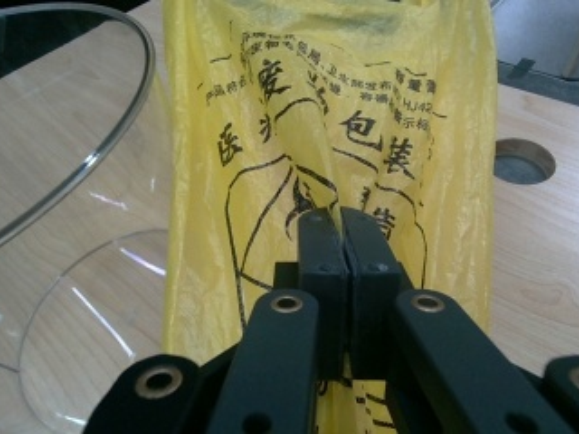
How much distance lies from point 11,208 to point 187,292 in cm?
29.2

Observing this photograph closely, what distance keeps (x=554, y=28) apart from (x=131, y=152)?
182.3cm

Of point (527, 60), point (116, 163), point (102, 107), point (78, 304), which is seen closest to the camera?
point (78, 304)

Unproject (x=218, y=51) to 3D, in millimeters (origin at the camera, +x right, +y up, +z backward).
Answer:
(-31, 72, -172)

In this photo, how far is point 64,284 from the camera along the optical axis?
278 millimetres

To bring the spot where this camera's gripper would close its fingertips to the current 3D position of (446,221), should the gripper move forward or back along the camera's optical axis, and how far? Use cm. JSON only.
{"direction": "forward", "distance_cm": 2.3}

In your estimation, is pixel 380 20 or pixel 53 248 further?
pixel 53 248

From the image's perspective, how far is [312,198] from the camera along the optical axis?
131 millimetres

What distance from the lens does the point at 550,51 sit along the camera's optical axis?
1440 millimetres

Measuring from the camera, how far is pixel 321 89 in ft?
0.543

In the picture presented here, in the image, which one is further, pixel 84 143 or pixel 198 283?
pixel 84 143

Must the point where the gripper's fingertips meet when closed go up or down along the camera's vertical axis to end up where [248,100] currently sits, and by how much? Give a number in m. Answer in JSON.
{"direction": "up", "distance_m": 0.054}

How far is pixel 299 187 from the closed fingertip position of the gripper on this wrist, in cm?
3.1

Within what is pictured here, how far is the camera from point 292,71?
0.158 metres

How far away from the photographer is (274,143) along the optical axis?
148mm

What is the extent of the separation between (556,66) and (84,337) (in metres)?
1.691

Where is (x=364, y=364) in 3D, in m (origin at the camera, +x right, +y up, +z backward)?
(0.015, -0.030, -0.080)

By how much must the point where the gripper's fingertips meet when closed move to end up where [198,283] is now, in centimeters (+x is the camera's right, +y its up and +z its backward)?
(-4.2, -1.5, -1.9)

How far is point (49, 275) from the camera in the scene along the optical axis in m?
0.285

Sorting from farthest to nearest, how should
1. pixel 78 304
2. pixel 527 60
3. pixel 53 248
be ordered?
pixel 527 60, pixel 53 248, pixel 78 304

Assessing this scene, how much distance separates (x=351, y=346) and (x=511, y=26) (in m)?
1.930

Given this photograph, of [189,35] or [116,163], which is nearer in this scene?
[189,35]

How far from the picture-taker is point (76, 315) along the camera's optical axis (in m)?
0.260

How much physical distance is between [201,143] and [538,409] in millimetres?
143

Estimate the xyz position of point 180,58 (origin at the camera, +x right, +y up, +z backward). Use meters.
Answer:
(-0.048, 0.070, -0.175)

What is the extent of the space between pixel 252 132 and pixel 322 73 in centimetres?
4.3

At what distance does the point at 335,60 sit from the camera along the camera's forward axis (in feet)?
0.564
